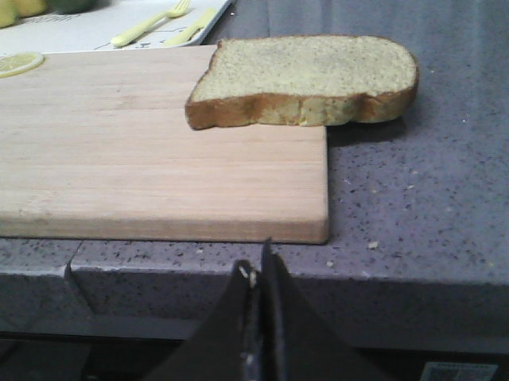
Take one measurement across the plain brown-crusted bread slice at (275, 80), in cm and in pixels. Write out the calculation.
Physical size ≈ 13.8 cm
Edges: (197, 83), (417, 77)
Apparent size = sqrt((417 - 197)^2 + (83 - 77)^2) = 220 px
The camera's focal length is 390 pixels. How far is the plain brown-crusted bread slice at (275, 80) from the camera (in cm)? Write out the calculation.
Depth = focal length * physical size / apparent size = 390 * 13.8 / 220 = 24.5 cm
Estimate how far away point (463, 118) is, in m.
0.253
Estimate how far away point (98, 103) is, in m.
0.288
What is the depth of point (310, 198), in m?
0.181
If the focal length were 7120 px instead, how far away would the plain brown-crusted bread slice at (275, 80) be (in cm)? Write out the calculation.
Depth = focal length * physical size / apparent size = 7120 * 13.8 / 220 = 446.6 cm
